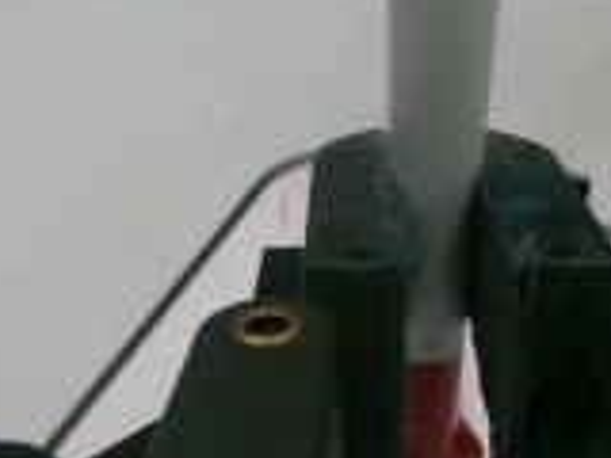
dist the red-capped marker at x=448, y=43 to the surface at x=43, y=139?
Approx. 19.2cm
i need the depth for the red-capped marker at x=448, y=43
Approx. 8.6cm
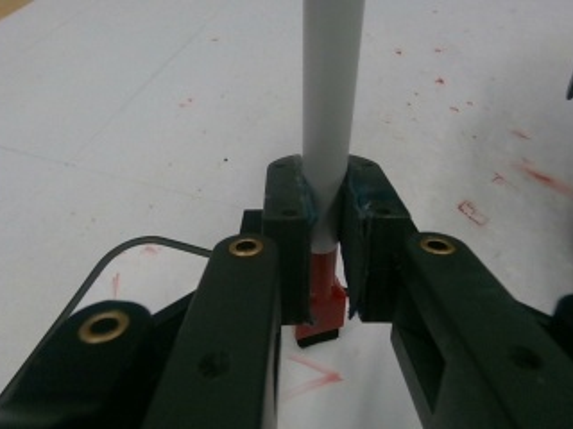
dist the surface at x=213, y=25 to the white barrel at x=332, y=90?
Approx. 23.8cm
i need the depth for the white barrel at x=332, y=90
Approx. 8.3cm
